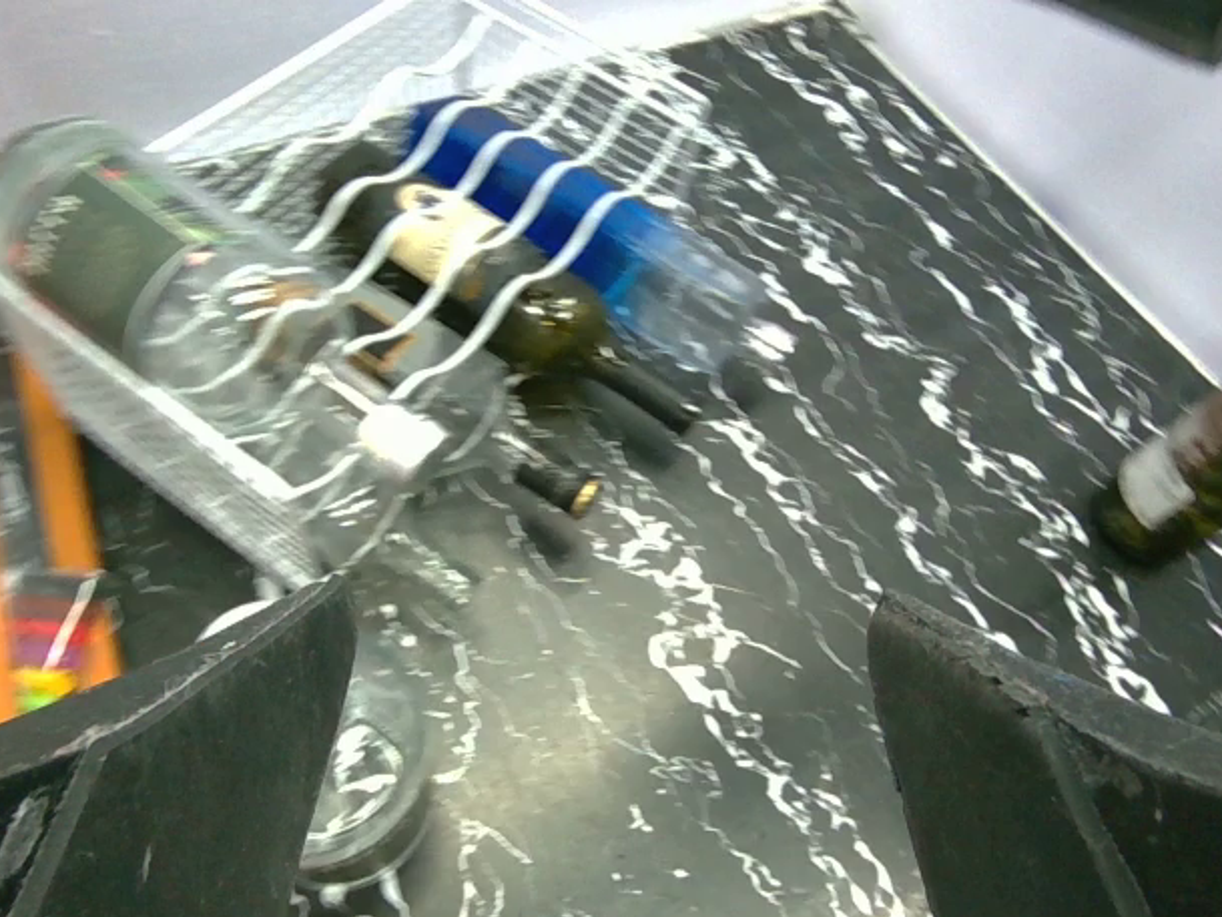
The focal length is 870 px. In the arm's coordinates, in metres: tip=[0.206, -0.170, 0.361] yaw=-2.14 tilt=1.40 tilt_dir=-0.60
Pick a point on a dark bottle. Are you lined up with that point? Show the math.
Dark bottle: at (554, 340)
Going straight down, the gripper lands at: (498, 855)
Gap right in the image ≈ 0.013 m
Gap up in the image ≈ 0.298 m
Image right, in the arm's axes = (cos(yaw), sin(yaw)) = (cos(-2.14), sin(-2.14)) = (-0.539, -0.842)
Image up, in the arm's axes = (-sin(yaw), cos(yaw)) = (0.842, -0.539)
Move = gap right × image right + gap up × image up = 0.013 × (-0.539, -0.842) + 0.298 × (0.842, -0.539) = (0.244, -0.172) m
Target = tip + move = (0.206, -0.170) + (0.244, -0.172) = (0.450, -0.342) m
Length of the move = √(0.244² + (-0.172)²) = 0.299 m
Lined up (within 0.02 m)? 0.299 ≥ 0.02, so no
